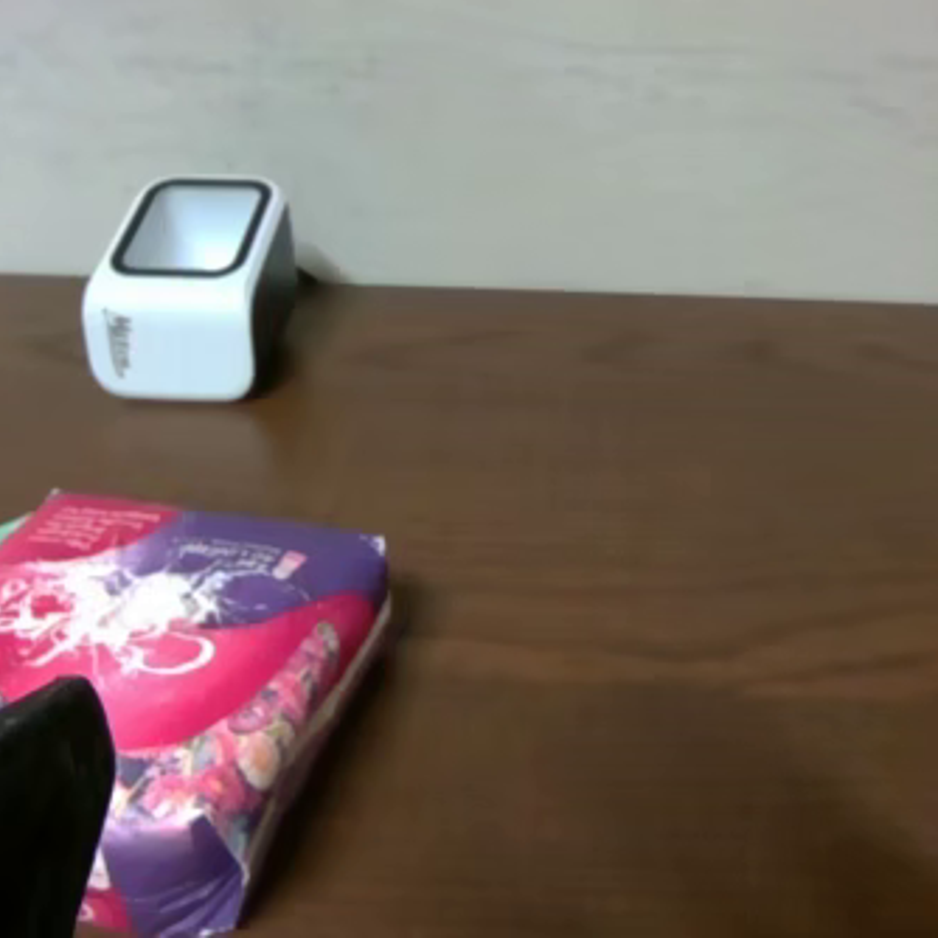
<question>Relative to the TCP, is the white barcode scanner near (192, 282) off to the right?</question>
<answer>Nope</answer>
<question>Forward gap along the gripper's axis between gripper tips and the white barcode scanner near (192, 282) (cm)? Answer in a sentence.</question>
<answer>Only counting the approach direction, the white barcode scanner near (192, 282) is forward of the fingertip plane by 36.9 cm.</answer>
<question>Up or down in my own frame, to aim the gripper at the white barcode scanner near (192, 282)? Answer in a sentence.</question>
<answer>In the tool frame, the vertical direction toward the white barcode scanner near (192, 282) is down.</answer>
